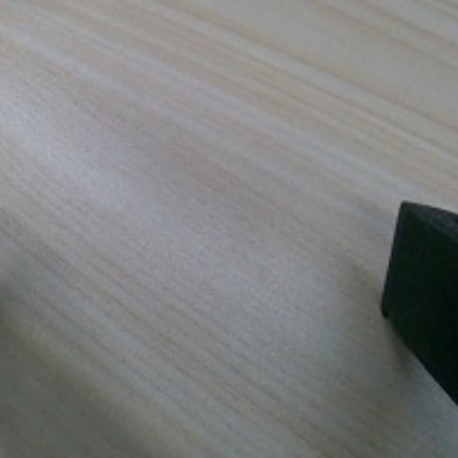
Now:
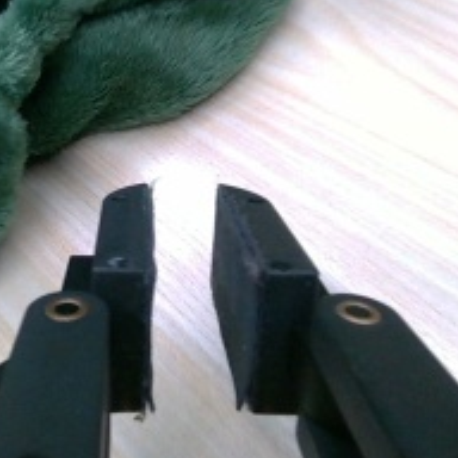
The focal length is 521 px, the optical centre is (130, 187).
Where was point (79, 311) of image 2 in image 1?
on the gripper
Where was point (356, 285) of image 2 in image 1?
[170, 173]
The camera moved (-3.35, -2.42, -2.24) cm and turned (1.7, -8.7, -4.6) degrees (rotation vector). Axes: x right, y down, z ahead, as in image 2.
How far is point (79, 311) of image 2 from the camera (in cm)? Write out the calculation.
In image 1: it moves with the camera, so can't triangulate
Estimated depth ~ 6.5 cm
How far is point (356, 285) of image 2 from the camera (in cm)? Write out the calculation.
In image 1: (170, 173)
Lens distortion: small
Corrected for the turn = (170, 173) rotated by (-1.7, 8.7, 4.6) degrees = (251, 195)
Parallax in x = 251 - 356 = -105 px
Pixels from centre = 251 - 130 = 121 px
Depth = (focal length * move right - pixels from centre * move ahead) / parallax = (521 * (-3.35) - 121 * (-2.24)) / (-105) = (-1745.35 - (-271.04)) / (-105) = -1474.31 / (-105) = 14.0 cm
